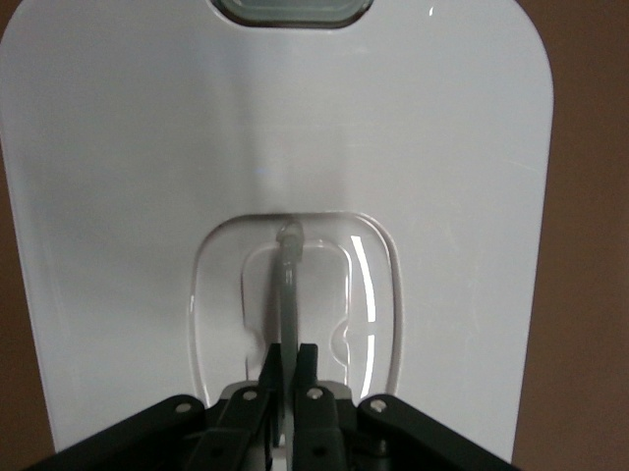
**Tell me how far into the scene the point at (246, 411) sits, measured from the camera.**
around 10.9cm

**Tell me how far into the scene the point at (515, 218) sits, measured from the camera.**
around 23.1cm

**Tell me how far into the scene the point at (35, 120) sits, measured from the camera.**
around 18.4cm

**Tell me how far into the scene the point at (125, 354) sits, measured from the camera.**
around 21.5cm

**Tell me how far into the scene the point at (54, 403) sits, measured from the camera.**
around 21.6cm

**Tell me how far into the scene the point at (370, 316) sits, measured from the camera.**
around 23.0cm

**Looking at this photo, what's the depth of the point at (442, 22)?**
around 19.9cm

